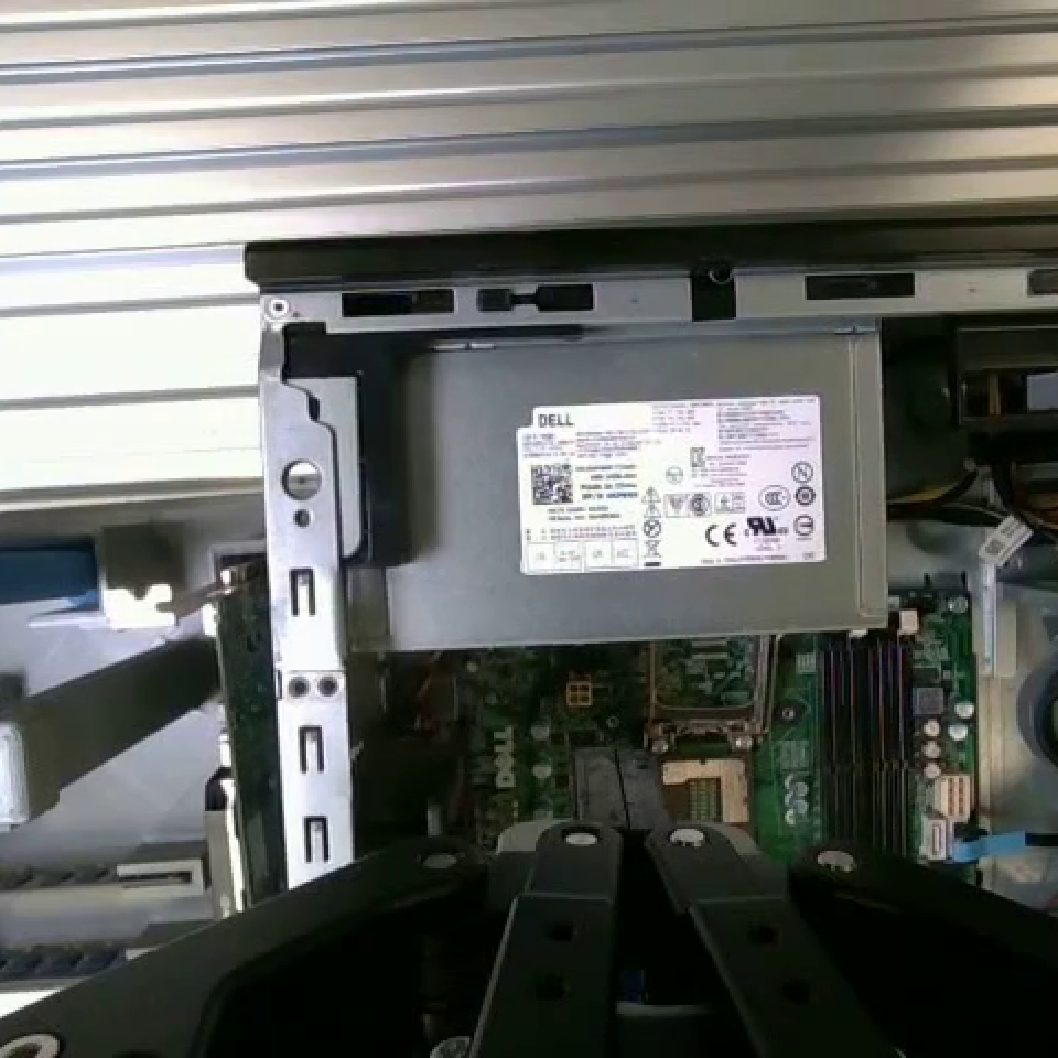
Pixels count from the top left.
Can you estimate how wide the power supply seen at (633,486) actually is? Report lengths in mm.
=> It measures about 78 millimetres.
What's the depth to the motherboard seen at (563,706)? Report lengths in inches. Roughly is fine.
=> It's 15 inches away.
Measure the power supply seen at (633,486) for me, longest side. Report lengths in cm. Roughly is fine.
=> About 12 centimetres, I think.
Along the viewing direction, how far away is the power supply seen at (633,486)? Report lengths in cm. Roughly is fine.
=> Depth: 22 centimetres.
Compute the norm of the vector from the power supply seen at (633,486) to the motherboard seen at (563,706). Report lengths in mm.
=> approx 169 millimetres
